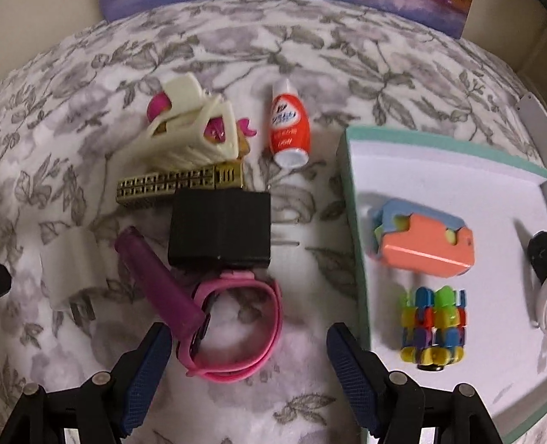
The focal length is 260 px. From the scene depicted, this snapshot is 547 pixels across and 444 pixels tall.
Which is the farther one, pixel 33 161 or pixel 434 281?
pixel 33 161

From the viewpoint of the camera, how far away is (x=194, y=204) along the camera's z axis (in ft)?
0.417

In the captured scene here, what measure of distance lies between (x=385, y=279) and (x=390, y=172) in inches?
2.91

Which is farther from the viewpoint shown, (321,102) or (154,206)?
(321,102)

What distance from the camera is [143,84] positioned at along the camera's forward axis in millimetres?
199

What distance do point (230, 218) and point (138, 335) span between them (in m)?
0.090

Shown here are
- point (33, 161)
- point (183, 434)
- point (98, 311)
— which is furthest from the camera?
point (33, 161)

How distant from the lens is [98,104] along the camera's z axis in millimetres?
196

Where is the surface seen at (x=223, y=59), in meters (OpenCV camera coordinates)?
(-0.042, -0.156, 0.209)

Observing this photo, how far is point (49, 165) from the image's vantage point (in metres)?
0.173

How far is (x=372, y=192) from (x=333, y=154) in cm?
3.7

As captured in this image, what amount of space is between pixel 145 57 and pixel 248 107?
0.133m

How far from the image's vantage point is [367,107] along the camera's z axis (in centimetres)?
19.1

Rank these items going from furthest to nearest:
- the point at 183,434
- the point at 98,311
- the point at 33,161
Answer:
1. the point at 33,161
2. the point at 98,311
3. the point at 183,434

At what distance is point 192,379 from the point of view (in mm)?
122

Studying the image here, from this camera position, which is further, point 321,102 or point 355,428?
point 321,102

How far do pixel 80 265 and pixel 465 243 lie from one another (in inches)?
9.12

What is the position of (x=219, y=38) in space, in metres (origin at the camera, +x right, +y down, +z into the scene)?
(-0.047, -0.189, 0.213)

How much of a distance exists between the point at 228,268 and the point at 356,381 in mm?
82

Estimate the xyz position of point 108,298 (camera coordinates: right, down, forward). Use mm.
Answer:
(-104, 46, 136)

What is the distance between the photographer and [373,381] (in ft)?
0.228

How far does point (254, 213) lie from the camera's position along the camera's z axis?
13.0 centimetres

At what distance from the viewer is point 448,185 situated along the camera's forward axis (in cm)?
16.7
